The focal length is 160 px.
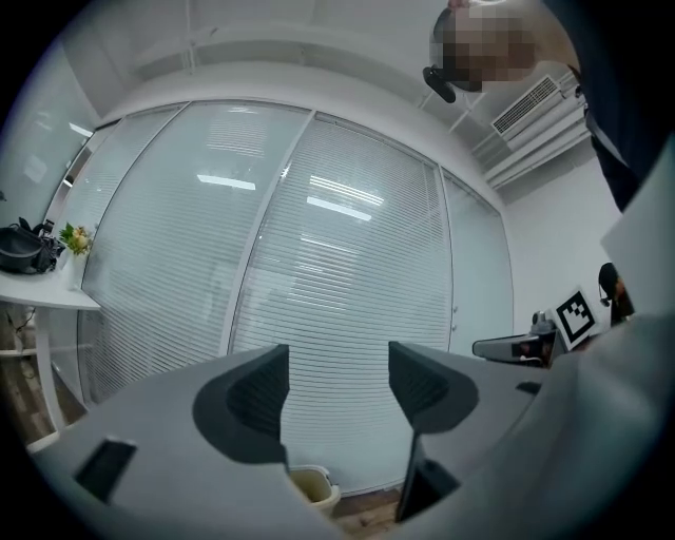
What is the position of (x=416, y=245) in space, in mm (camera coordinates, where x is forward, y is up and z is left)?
(677, 117, -355)

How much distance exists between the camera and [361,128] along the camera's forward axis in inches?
28.38

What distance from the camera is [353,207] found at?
2.044 ft

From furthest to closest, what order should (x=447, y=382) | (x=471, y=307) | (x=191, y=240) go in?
(x=471, y=307), (x=191, y=240), (x=447, y=382)

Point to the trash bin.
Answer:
[313,487]

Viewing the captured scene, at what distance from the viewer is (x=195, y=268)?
0.42m

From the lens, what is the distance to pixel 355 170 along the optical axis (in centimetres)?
66.7

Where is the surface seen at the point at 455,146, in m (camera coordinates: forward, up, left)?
(1.068, 1.181, -1.105)

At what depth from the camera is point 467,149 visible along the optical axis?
116.6 centimetres

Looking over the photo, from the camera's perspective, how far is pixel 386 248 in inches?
24.72

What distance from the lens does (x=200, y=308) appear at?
407mm

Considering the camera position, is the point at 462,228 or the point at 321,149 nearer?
the point at 321,149

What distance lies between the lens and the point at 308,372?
46.5cm

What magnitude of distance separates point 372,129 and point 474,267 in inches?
39.90

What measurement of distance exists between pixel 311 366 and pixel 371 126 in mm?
1265

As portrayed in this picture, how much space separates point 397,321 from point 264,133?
1028 millimetres

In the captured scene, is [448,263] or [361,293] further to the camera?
[448,263]

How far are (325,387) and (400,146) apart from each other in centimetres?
126.8
